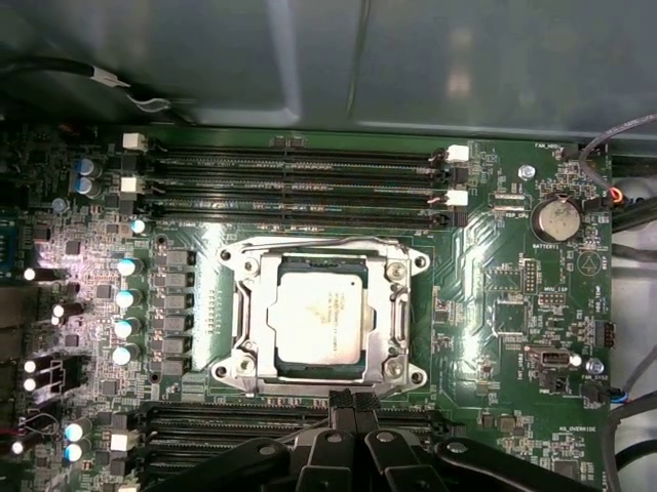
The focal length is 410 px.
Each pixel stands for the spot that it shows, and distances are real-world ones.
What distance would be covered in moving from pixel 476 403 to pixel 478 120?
13.4cm

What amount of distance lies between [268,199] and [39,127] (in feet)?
0.394

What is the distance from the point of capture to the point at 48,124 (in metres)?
0.199

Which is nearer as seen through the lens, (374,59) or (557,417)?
(374,59)

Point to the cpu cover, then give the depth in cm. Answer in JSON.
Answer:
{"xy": [268, 306], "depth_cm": 18.9}

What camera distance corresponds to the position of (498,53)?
12.8 cm

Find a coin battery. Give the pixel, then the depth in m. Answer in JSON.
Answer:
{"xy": [555, 219], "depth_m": 0.194}

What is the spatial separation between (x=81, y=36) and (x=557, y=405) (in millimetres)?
252

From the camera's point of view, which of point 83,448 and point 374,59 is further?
point 83,448

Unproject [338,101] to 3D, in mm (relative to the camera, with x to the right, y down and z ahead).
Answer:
(4, -63, 170)

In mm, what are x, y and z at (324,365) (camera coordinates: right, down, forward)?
(-2, 53, 190)

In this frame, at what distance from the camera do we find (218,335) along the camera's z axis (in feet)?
0.639

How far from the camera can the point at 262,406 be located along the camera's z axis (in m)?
0.193

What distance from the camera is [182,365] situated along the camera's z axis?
0.616 feet

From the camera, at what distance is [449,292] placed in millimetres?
198

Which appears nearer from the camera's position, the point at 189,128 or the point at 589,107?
the point at 589,107

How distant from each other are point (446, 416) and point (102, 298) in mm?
175

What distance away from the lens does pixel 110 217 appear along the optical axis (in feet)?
0.645

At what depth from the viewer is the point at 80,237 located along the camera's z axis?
0.196 meters
